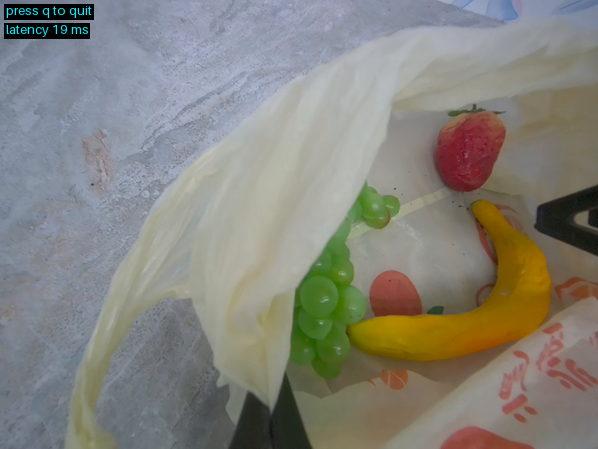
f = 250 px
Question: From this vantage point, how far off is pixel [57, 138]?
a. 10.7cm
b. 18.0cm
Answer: b

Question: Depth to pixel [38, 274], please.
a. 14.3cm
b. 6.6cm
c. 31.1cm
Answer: a

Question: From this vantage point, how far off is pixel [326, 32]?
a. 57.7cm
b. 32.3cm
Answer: b

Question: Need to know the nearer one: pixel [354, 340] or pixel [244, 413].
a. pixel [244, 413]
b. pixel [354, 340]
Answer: a

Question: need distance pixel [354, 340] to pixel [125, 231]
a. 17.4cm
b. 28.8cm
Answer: a

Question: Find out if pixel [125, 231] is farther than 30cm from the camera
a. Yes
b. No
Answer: b

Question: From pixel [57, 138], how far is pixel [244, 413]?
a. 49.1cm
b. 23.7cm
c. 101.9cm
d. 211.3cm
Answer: b

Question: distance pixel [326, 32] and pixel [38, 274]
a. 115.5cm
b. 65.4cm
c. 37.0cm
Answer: c

